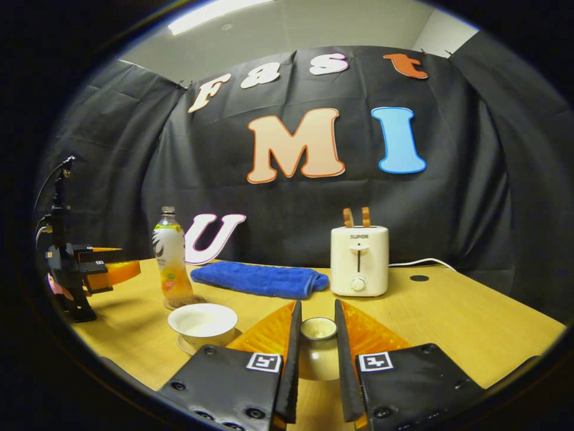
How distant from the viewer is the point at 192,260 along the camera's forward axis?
2.247ft

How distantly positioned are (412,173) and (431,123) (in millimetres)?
263

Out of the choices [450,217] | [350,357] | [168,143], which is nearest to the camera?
[350,357]

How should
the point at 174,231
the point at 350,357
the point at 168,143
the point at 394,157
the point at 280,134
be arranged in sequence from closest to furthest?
1. the point at 350,357
2. the point at 174,231
3. the point at 394,157
4. the point at 280,134
5. the point at 168,143

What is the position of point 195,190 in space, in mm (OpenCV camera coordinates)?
(-459, -142, 872)

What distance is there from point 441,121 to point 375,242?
0.62 meters

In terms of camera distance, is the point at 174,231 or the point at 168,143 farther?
the point at 168,143

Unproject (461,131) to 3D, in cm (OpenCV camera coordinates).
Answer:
(59.8, -35.5, 40.3)

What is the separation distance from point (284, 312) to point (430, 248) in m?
0.61

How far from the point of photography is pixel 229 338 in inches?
7.02

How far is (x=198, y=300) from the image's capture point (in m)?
0.35

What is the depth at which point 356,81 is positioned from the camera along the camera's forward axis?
0.61 meters

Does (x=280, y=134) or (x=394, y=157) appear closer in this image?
(x=394, y=157)

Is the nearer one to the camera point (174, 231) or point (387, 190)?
point (174, 231)

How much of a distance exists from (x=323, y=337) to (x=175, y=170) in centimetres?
112.7

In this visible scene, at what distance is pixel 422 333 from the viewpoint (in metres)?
0.17

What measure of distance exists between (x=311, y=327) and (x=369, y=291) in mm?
300

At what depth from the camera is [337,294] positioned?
39.4cm

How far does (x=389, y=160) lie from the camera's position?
1.845 ft

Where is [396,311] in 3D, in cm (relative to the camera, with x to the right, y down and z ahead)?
(19.4, 20.3, 26.7)

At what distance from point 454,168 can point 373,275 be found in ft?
1.63

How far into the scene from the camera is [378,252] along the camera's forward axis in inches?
13.68

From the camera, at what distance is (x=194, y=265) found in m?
0.68
